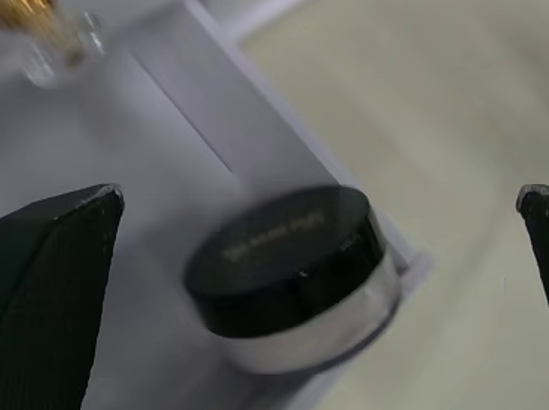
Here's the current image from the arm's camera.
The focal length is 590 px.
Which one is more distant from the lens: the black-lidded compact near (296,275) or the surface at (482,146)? the surface at (482,146)
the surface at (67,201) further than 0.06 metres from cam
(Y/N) Y
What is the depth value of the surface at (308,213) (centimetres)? roughly 16.9 centimetres
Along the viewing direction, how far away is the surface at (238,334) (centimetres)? roughly 15.0 centimetres
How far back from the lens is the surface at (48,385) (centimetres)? roughly 7.1 centimetres
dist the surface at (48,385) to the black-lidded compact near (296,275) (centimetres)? roughly 7.8 centimetres
